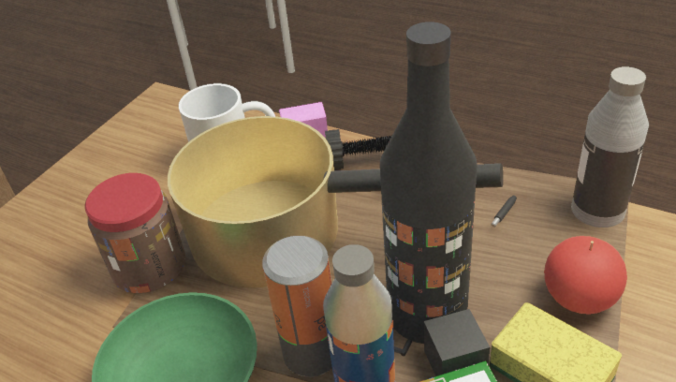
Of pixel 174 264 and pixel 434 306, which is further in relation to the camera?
pixel 174 264

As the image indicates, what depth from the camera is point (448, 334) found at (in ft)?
1.956

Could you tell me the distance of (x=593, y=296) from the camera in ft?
2.011

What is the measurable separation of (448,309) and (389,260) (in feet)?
0.234

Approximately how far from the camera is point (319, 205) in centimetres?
68.1

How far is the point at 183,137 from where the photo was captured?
36.06 inches

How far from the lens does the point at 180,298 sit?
0.664 meters

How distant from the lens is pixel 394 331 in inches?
25.78

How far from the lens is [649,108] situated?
2324 millimetres

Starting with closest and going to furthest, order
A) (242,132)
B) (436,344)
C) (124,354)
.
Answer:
(436,344)
(124,354)
(242,132)

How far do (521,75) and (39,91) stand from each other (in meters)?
1.865

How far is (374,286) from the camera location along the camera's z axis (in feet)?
1.692

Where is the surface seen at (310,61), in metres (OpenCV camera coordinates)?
(-0.109, -0.513, 2.726)

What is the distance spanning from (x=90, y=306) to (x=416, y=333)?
33.4 cm

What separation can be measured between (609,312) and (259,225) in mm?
338

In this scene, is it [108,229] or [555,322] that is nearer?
[555,322]

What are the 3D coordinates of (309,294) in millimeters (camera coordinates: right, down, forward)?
(-23, 82, 548)
